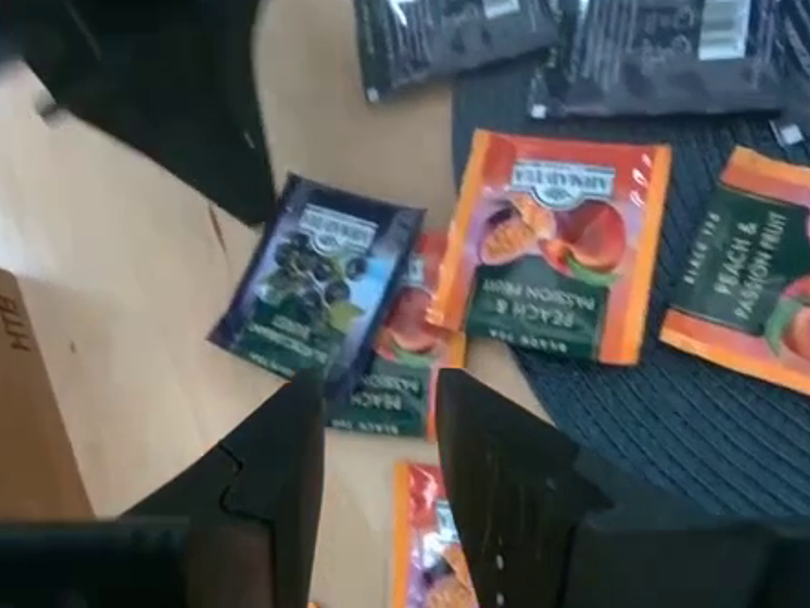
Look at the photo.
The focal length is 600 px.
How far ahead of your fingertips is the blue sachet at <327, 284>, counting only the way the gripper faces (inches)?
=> 4.5 inches
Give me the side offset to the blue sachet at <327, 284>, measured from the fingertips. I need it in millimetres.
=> 13 millimetres left
